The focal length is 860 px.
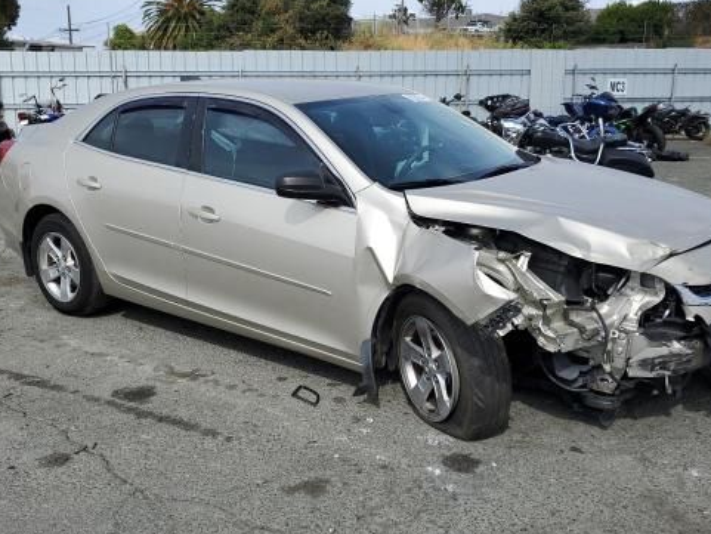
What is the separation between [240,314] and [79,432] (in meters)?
1.06

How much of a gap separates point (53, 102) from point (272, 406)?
14.0 metres

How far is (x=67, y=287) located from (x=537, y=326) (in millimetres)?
3580

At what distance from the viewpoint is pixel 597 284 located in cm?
379

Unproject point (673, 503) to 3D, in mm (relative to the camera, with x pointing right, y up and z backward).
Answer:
(1290, -959, -3507)

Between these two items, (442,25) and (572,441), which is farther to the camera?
(442,25)

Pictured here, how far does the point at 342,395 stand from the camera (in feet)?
15.1

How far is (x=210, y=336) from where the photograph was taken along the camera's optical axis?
557cm

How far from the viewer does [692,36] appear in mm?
40768

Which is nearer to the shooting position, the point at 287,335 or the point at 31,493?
the point at 31,493

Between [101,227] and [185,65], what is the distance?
15421mm

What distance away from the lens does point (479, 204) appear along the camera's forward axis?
13.0 feet

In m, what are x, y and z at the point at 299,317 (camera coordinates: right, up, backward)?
(-0.29, -0.26, -4.48)

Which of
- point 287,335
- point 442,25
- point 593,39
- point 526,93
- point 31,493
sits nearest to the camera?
point 31,493

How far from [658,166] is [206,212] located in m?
12.4

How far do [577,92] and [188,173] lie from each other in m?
18.2

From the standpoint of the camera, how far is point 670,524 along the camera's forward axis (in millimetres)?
3365

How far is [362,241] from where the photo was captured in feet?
13.5

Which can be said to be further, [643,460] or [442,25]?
[442,25]

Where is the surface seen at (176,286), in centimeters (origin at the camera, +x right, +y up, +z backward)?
(-106, -11, -509)

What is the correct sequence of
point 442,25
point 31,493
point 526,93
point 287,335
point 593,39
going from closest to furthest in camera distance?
point 31,493, point 287,335, point 526,93, point 593,39, point 442,25

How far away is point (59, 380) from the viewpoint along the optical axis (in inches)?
193

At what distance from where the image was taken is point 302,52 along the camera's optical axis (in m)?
20.4
